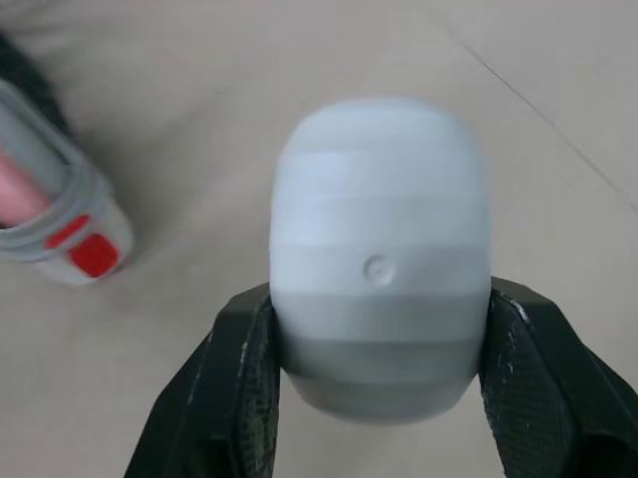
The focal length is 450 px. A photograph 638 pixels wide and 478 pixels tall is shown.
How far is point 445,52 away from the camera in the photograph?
32.4 cm

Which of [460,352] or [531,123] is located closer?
[460,352]

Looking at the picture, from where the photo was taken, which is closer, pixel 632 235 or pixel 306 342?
pixel 306 342

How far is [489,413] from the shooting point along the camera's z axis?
0.278ft

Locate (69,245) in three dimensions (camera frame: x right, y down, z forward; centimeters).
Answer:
(-10.3, 0.3, 19.1)

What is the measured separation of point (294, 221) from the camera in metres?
0.08

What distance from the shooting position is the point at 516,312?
0.239 ft

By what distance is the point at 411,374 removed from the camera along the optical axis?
7.9 cm

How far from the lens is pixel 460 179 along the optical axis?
3.22 inches

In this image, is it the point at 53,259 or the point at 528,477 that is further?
the point at 53,259

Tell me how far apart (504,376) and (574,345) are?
1.4 cm

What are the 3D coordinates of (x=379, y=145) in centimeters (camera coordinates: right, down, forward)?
(1.1, -1.7, 8.2)

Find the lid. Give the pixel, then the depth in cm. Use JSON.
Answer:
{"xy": [376, 249], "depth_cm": 7.6}

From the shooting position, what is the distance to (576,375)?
0.06m

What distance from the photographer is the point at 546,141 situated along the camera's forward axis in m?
0.30

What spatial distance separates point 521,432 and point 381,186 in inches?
1.81
